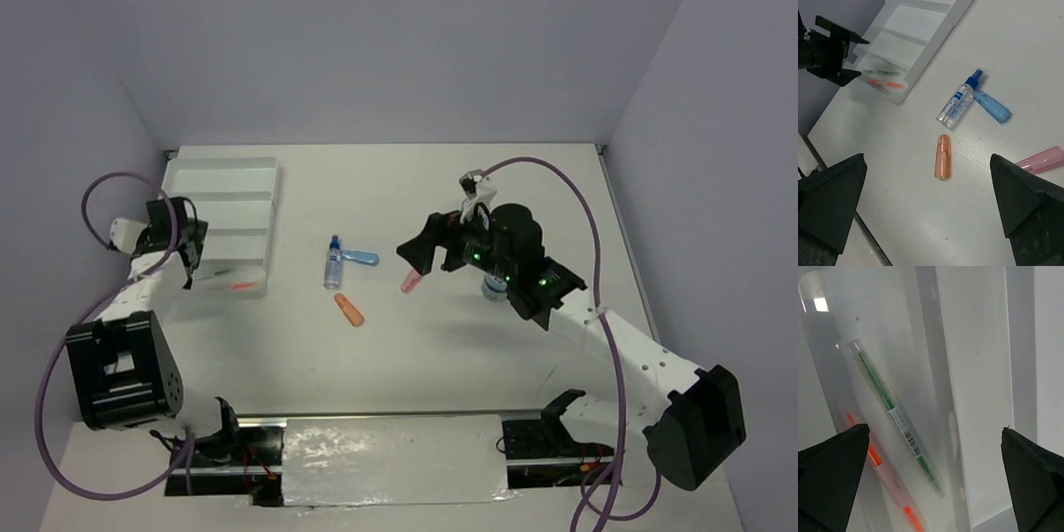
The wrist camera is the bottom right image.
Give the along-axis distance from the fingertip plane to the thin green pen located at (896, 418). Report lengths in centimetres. 3.2 centimetres
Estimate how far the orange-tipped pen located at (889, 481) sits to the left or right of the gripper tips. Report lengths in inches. 1.5 inches left
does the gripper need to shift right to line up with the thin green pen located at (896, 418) Nope
